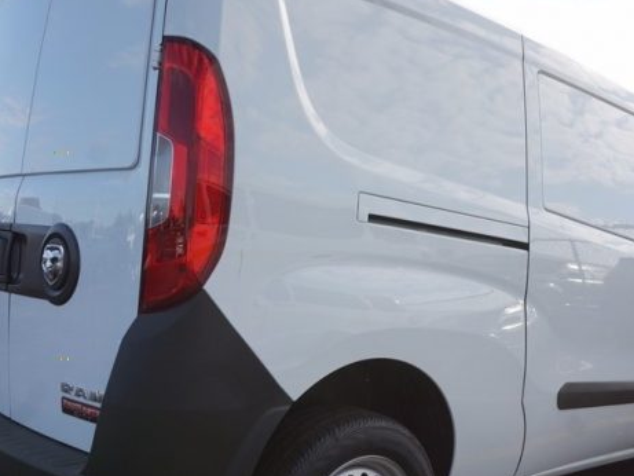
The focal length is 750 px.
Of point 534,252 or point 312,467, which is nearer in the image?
point 312,467

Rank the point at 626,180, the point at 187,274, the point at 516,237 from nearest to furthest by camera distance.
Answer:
the point at 187,274 → the point at 516,237 → the point at 626,180

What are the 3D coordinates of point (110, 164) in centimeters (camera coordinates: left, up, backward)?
(55, 19, -202)

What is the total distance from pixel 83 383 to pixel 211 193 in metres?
0.65

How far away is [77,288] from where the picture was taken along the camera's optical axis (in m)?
2.04

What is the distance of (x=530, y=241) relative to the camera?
263 centimetres

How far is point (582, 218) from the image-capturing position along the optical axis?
292cm

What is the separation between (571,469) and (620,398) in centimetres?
37

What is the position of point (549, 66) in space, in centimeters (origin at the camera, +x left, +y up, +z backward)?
(-89, 65, -289)

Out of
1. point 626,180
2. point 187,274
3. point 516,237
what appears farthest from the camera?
point 626,180

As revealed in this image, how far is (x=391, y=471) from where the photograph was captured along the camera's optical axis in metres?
2.23

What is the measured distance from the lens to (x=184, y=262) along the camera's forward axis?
5.93 ft

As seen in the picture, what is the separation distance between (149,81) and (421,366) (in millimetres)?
1127

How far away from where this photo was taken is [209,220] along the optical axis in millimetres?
1822

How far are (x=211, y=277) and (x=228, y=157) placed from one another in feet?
0.98

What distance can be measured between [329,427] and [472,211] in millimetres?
864

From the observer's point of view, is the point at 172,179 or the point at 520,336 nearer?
the point at 172,179

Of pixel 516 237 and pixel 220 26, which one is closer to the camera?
pixel 220 26

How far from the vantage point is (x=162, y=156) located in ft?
6.16

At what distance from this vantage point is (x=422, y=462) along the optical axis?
2250mm

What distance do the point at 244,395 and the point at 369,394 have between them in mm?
664

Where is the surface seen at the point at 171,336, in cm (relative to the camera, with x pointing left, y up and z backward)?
(35, -24, -179)

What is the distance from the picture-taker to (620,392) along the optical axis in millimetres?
3070
